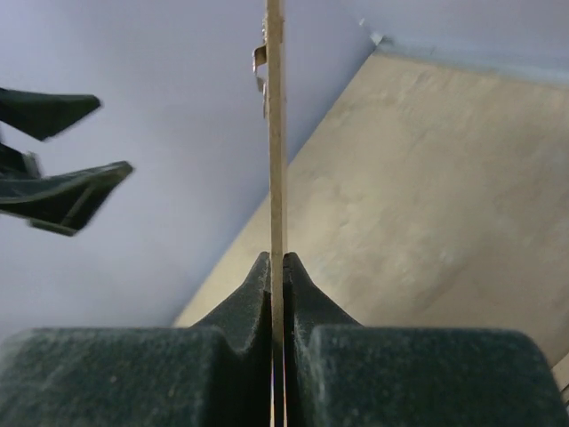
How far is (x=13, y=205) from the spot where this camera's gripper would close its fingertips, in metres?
0.251

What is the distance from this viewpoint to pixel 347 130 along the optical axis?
65.1 centimetres

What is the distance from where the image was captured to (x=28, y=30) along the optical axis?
1.660 ft

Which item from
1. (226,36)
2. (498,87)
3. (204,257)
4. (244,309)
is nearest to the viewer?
(244,309)

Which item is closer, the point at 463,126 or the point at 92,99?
the point at 92,99

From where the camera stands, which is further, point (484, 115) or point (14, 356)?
point (484, 115)

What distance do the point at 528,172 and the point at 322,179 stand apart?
0.306 meters

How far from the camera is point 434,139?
1.696ft

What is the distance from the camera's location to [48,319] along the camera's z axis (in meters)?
0.696

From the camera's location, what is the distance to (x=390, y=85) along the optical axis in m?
0.625

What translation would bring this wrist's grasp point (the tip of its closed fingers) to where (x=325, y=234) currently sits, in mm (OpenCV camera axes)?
(64, 14, 434)

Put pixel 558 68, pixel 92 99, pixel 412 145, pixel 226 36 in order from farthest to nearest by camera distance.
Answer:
pixel 226 36 → pixel 412 145 → pixel 558 68 → pixel 92 99

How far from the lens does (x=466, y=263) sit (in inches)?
16.36

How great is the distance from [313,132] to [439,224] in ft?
1.193

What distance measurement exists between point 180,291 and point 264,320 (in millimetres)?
739

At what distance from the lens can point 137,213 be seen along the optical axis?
67.5 centimetres

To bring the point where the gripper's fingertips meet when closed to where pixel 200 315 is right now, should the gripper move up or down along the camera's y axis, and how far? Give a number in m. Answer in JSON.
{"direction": "down", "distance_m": 0.175}

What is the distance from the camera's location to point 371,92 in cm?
65.0

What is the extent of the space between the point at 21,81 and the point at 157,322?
0.495m

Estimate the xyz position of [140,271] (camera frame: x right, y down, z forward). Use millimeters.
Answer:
(-273, 110, 725)

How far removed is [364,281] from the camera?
498 millimetres

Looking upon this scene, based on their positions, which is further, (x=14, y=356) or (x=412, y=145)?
(x=412, y=145)

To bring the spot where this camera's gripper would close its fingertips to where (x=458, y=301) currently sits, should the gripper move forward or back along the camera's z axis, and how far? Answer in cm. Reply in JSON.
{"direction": "forward", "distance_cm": 25.4}

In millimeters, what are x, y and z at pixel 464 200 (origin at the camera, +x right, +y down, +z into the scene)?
(210, -15, 449)

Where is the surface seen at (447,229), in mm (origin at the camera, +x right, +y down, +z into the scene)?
(189, 19, 447)

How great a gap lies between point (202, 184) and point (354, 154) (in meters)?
0.277

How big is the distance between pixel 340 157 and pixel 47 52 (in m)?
0.449
